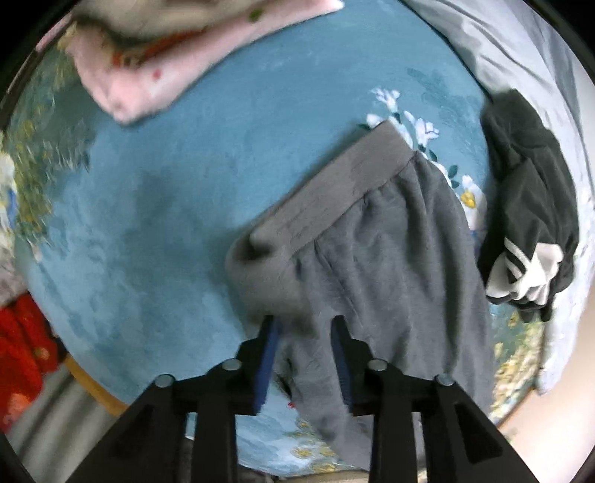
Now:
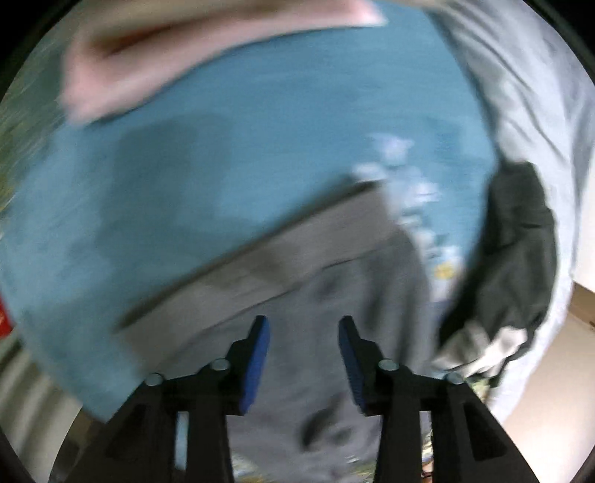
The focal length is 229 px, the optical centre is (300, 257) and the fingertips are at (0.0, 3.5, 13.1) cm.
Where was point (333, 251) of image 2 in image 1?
[363, 182]
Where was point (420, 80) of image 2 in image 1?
[394, 43]
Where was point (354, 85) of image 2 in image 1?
[340, 56]
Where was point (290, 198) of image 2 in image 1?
[311, 151]
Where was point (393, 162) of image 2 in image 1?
[392, 110]
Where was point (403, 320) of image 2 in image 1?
[444, 243]
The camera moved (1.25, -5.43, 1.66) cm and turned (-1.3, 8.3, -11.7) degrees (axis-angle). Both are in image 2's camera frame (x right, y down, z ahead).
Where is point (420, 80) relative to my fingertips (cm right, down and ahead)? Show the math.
Same point in image 1: (394, 43)
Lens distortion: too large to triangulate
Depth by eye ≈ 16.7 cm
Right of the camera ≈ 13.2 cm
Down from the camera ≈ -19.4 cm
Offset = (right, down, depth) - fingertips = (13.2, -19.4, 16.7) - (0.0, 3.5, 13.1) = (13.2, -22.9, 3.6) cm
If I closed now, would that point be between the fingertips? no
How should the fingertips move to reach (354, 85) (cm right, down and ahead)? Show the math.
Same point in image 1: (340, 56)
Lens distortion: too large to triangulate
Depth by eye ≈ 16.1 cm
Right of the camera ≈ 4.9 cm
Down from the camera ≈ -15.7 cm
Offset = (right, down, depth) - fingertips = (4.9, -15.7, 16.1) - (0.0, 3.5, 13.1) = (4.9, -19.2, 3.0) cm
If I closed now, would that point be between the fingertips? no
